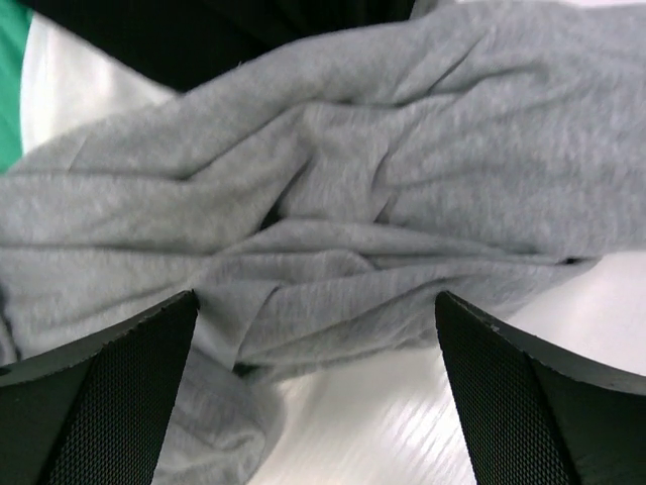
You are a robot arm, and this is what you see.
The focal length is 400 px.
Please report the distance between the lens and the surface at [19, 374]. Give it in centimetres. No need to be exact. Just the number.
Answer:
7
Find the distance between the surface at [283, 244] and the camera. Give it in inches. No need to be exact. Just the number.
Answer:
6
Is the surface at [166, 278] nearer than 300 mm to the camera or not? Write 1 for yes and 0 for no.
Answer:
1
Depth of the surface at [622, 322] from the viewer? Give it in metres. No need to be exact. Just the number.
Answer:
0.18
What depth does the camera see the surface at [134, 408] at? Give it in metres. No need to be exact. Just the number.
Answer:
0.10
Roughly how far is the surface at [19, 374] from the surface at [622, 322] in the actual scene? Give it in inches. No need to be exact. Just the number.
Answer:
9
